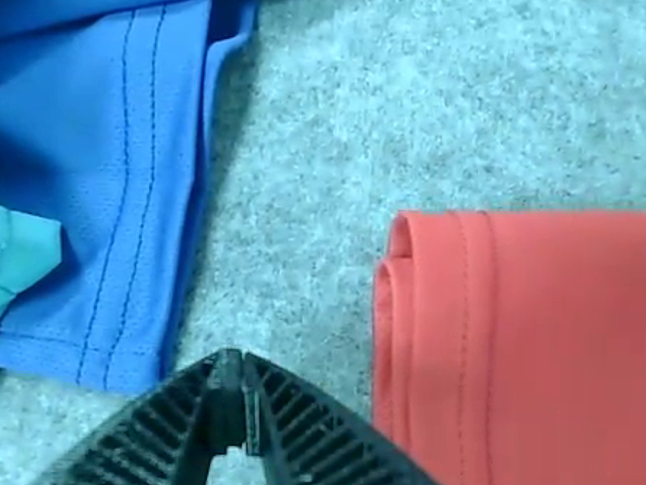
Prompt: what depth is point column 246, row 358 at
Response: 12.2 centimeters

Prompt: Distance of the blue shirt seen at column 109, row 177 from the lens?
Response: 15.2 centimeters

Prompt: Which one's nearer, point column 322, row 187 or point column 325, row 424?
Response: Point column 325, row 424

